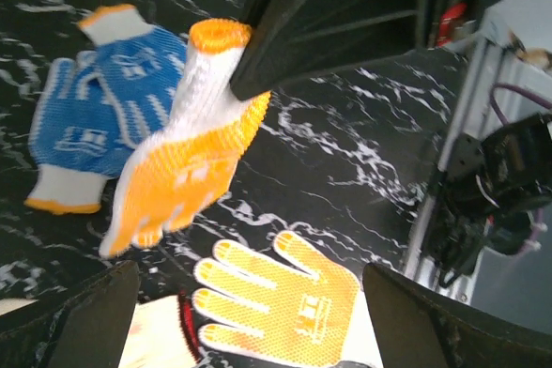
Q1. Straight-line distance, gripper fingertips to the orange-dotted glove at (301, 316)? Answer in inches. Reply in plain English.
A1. Straight-line range from the fingertips to the orange-dotted glove at (301, 316): 10.7 inches.

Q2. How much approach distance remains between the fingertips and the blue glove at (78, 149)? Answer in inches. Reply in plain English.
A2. Only counting the approach direction, the blue glove at (78, 149) is forward of the fingertip plane by 9.7 inches.

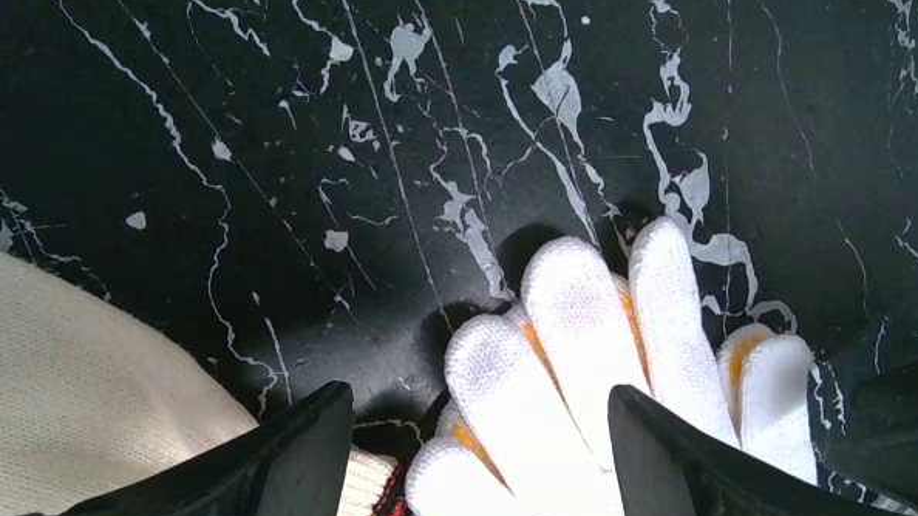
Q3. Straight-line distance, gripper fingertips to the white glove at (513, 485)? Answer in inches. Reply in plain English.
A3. Straight-line range from the fingertips to the white glove at (513, 485): 2.1 inches.

